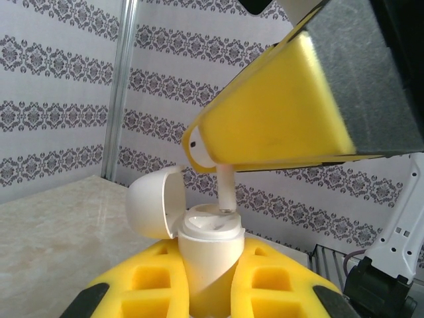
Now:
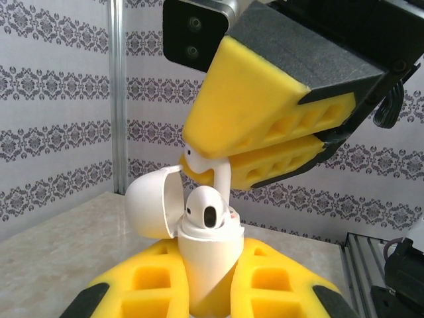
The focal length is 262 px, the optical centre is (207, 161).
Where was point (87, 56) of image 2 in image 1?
[97, 41]
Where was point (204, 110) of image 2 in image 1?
moved
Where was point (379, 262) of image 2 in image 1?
[340, 274]
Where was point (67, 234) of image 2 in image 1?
[53, 210]
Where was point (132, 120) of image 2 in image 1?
[129, 110]
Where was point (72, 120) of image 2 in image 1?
[72, 100]
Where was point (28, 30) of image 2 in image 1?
[45, 7]
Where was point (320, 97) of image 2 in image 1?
moved
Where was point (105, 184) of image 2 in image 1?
[93, 167]
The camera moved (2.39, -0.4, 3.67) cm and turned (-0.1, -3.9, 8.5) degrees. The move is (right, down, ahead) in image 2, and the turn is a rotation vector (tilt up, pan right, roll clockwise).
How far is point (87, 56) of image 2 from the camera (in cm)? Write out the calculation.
Match in image 1: (97, 41)
Lens distortion: small
Corrected for the turn = (97, 41) rotated by (0.1, 3.9, -8.5) degrees = (101, 60)
Disparity in x = 101 - 87 = 14 px
Pixels from centre = 101 - 207 = -106 px
Depth = (focal length * move right - pixels from centre * move ahead) / disparity = (262 * 2.39 - (-106) * 3.67) / 14 = (626.18 - (-389.02)) / 14 = 1015.2 / 14 = 72.5 cm
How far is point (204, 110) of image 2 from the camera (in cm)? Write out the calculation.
Match in image 1: it moved, so can't triangulate
Depth by eye: about 8.7 cm
